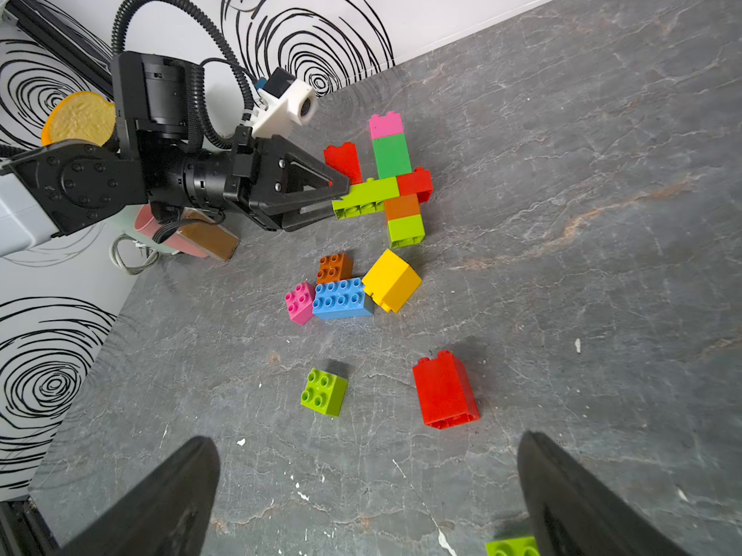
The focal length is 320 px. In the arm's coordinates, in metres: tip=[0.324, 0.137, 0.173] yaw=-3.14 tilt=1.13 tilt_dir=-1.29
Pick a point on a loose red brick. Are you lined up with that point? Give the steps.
Loose red brick: at (445, 392)
Going straight down, the gripper lands at: (496, 478)
Gap right in the image ≈ -0.017 m
Gap up in the image ≈ 0.046 m
Image right, in the arm's axes = (cos(yaw), sin(yaw)) = (cos(-3.14), sin(-3.14)) = (-1.000, -0.002)
Image up, in the arm's axes = (-sin(yaw), cos(yaw)) = (0.002, -1.000)
Move = gap right * image right + gap up * image up = -0.017 * (-1.000, -0.002) + 0.046 * (0.002, -1.000) = (0.017, -0.046) m
New position = tip + move = (0.324, 0.137) + (0.017, -0.046) = (0.341, 0.091) m
Distance to move = sqrt(0.017^2 + (-0.046)^2) = 0.049 m
Lined up (within 0.02 m)? 0.049 >= 0.02, so no
